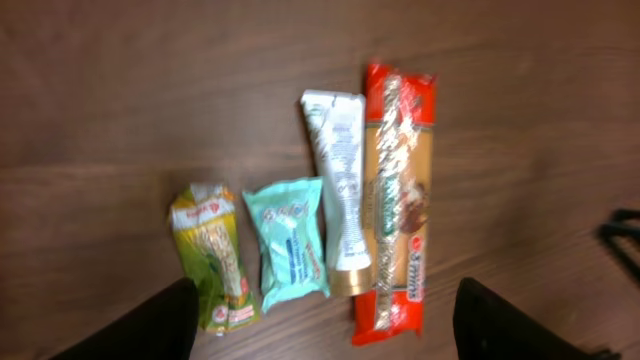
At what distance from the camera does the spot at pixel 527,238 appear? Tell me briefly. Answer: Somewhere near 0.460 m.
At what distance from the camera does the spot at pixel 472,328 appear? Tell me briefly. Answer: Somewhere near 0.081 m.
At what distance from the camera does the spot at pixel 537,111 appear? Tell me briefly. Answer: Somewhere near 0.458 m.
At what distance from the camera does the spot at pixel 234,47 appear? Tell me briefly. Answer: Somewhere near 0.329 m.
At what distance from the camera does the spot at pixel 435,168 appear? Tell me briefly. Answer: Somewhere near 0.407 m.
